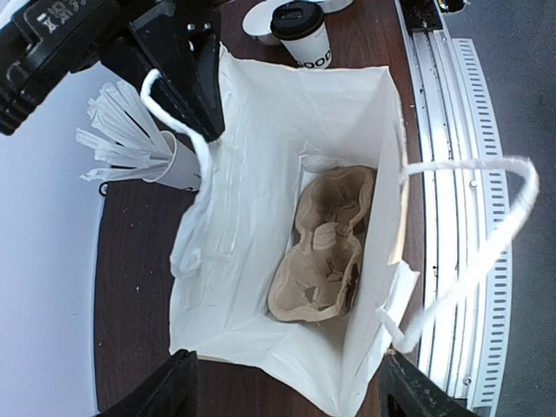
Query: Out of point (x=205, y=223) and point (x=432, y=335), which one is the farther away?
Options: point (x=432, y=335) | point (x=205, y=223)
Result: point (x=432, y=335)
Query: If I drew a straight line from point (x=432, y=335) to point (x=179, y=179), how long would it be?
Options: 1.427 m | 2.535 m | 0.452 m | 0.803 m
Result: 0.452 m
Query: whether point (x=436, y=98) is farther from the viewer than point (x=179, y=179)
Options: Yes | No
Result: No
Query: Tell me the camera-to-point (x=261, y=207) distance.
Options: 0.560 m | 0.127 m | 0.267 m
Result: 0.267 m
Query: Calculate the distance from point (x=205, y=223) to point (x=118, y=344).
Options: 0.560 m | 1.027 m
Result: 0.560 m
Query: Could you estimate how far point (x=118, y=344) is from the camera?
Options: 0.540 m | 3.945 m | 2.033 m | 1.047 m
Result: 0.540 m
